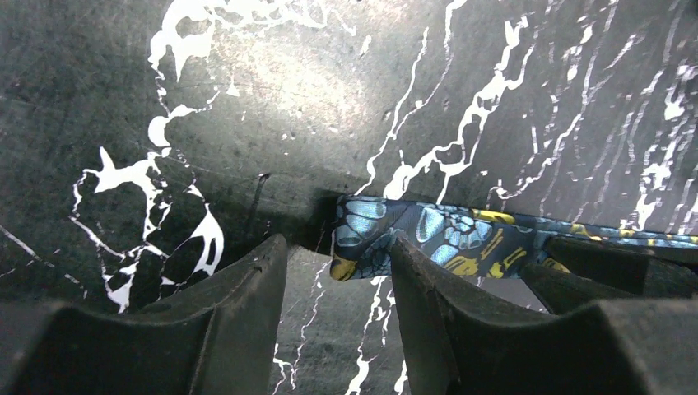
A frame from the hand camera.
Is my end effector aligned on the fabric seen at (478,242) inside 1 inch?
Nope.

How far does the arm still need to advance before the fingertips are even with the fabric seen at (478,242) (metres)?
0.021 metres.

